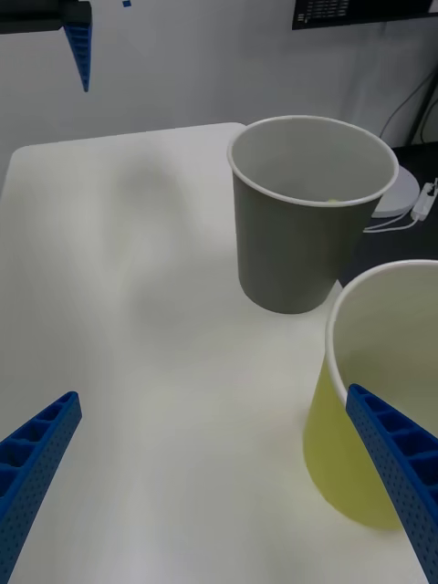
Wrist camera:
The green bin near (359,456) has a depth from the camera of 10.4in.
The distance between the lens and the gray bin near (297,237) is 16.5in.
Point (72,275) appears at a camera distance of 24.3in.
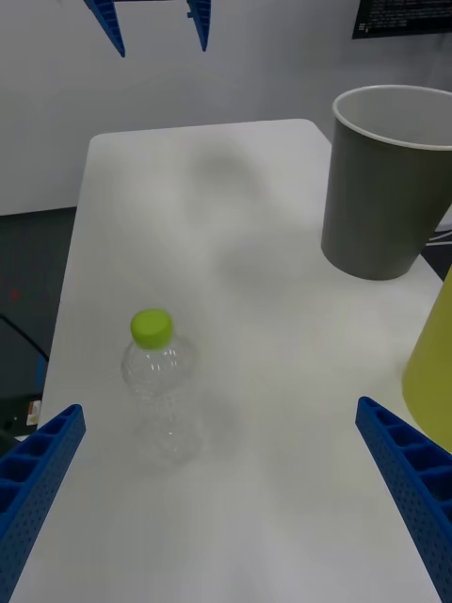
The plastic bottle near (159,392) has a depth from the camera of 11.4in.
The distance between the lens and point (50,411) is 17.0in.
Point (164,435) appears at a camera distance of 16.4in.
